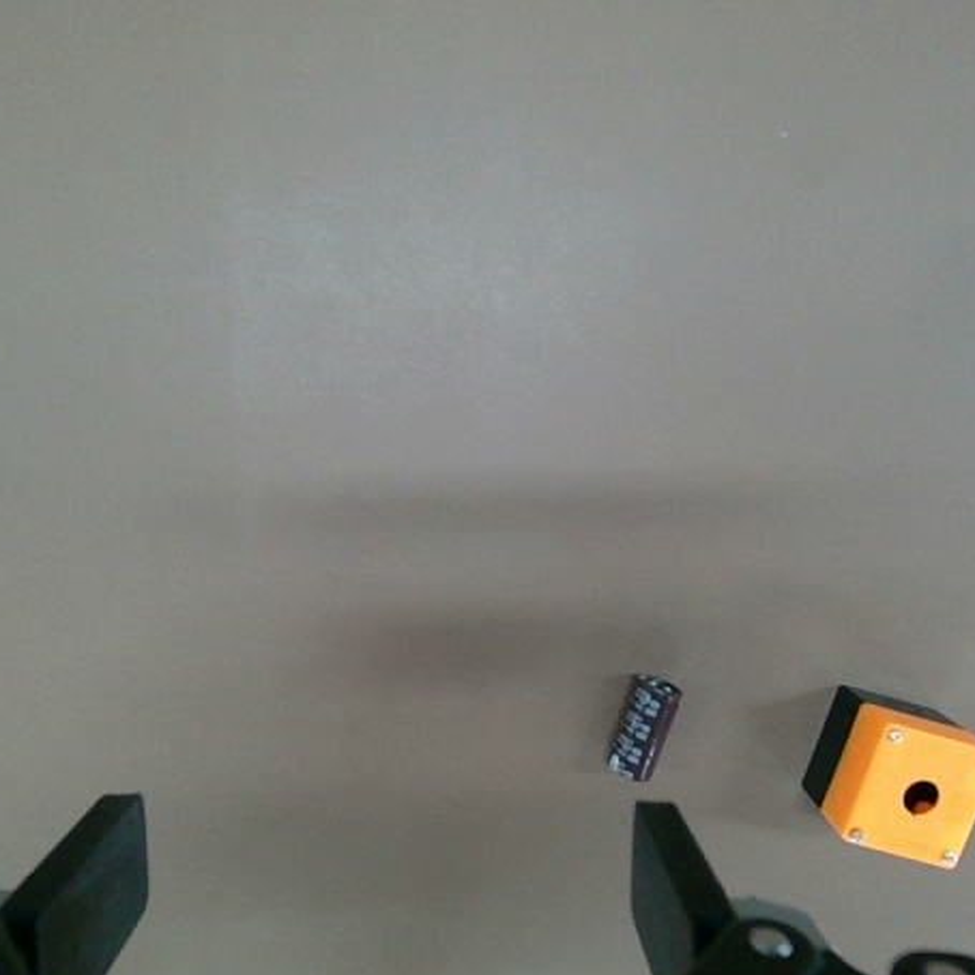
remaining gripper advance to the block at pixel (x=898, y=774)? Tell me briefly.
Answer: Roughly 0.307 m ahead of the tips.
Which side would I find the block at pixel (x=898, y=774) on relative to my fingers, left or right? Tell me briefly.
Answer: Should be right.
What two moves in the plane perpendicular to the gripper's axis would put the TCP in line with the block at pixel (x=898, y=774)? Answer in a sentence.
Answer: It's 0.277 m to the right and 0.128 m down.
